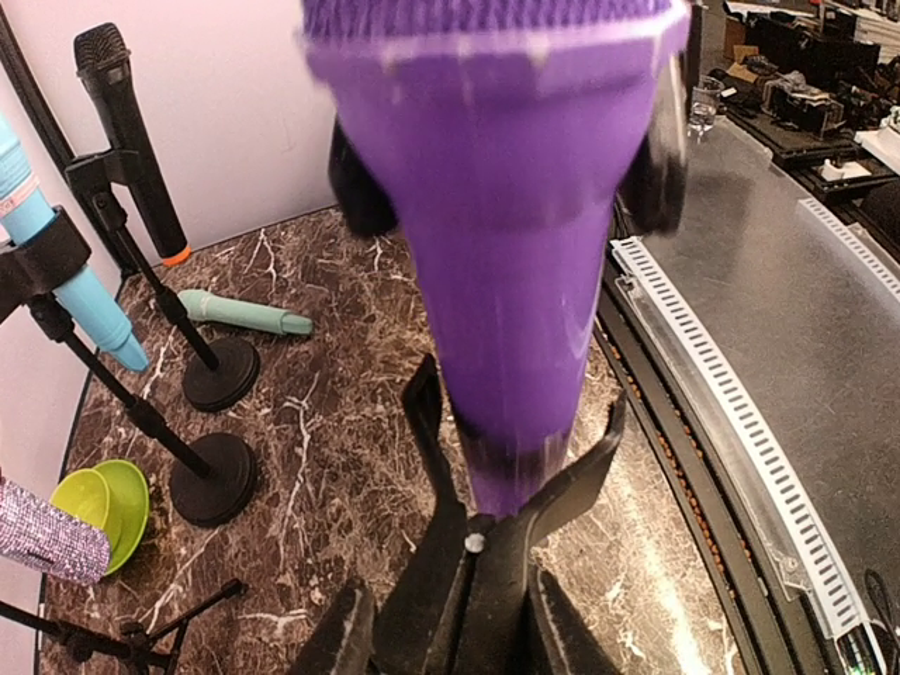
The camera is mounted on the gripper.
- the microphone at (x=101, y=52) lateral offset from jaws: left: 0.270 metres
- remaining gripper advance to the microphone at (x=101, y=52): 0.273 metres
